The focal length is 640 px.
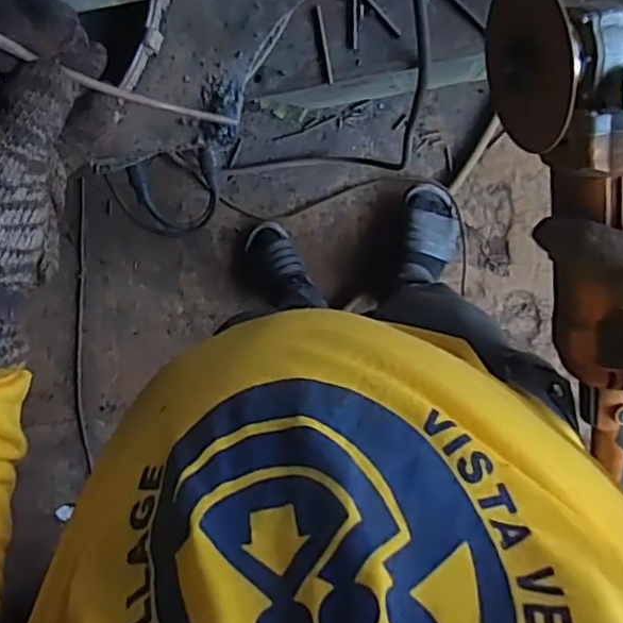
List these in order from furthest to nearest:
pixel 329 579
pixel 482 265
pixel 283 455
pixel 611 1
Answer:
pixel 482 265 → pixel 611 1 → pixel 283 455 → pixel 329 579

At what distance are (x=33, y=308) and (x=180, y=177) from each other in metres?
0.465

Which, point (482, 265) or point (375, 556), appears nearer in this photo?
point (375, 556)

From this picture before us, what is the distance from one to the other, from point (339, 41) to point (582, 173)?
1.318 feet

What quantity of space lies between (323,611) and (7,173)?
0.204 metres

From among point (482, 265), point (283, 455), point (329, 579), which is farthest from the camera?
point (482, 265)

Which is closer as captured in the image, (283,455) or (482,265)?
(283,455)

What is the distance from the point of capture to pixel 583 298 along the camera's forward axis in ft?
1.390

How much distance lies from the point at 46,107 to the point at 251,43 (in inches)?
6.90

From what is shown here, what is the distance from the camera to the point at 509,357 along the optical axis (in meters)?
0.506

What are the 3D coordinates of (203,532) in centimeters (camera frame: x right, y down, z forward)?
(-4.1, 7.7, 23.9)

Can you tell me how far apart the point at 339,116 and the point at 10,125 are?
1.013 meters

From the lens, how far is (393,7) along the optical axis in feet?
2.218

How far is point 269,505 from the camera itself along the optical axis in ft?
0.834

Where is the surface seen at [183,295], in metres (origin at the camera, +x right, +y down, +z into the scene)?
(-0.278, -0.041, 1.332)

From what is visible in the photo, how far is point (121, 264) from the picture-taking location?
1.335 meters

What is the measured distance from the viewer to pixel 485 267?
124.4cm

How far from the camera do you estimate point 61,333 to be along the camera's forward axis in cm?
141.1

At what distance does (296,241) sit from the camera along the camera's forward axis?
1.275m

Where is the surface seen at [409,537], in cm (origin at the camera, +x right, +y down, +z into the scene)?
(3.3, 7.8, 24.7)

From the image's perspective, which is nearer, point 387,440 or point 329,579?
point 329,579

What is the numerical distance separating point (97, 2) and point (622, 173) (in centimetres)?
32.8

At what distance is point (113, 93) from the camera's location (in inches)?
13.07
